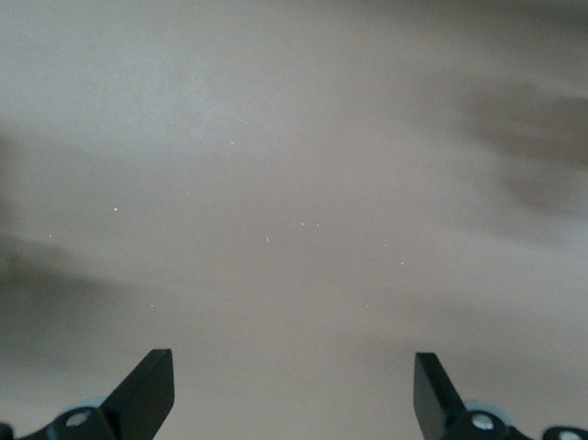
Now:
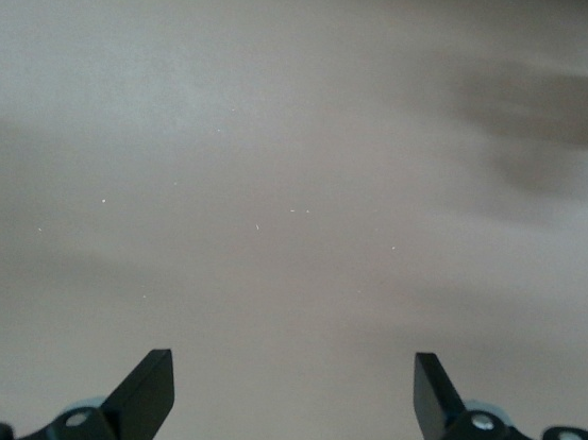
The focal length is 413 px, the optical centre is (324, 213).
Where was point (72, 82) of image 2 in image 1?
[89, 91]
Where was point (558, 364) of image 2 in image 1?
[564, 383]
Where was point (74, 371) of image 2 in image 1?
[79, 379]
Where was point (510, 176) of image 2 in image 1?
[519, 195]
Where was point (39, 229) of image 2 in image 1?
[50, 235]
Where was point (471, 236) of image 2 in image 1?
[479, 253]
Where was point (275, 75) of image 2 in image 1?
[290, 90]
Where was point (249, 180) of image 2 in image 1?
[260, 192]
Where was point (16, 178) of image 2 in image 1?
[29, 184]
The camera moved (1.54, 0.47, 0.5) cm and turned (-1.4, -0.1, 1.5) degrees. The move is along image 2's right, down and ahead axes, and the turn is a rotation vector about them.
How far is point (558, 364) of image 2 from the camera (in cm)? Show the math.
Match in image 1: (564, 383)
Lens distortion: small
Without the rotation = (564, 383) rotated by (1.4, 0.1, -1.5) degrees = (567, 365)
Shift in x = 567 − 558 = 9 px, too small to triangulate
Estimated depth ≈ 59.9 cm
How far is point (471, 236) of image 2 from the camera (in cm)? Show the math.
Match in image 1: (479, 253)
Lens distortion: small
Without the rotation = (479, 253) rotated by (1.4, 0.1, -1.5) degrees = (480, 239)
Shift in x = 480 − 471 = 9 px, too small to triangulate
Estimated depth ≈ 57.9 cm
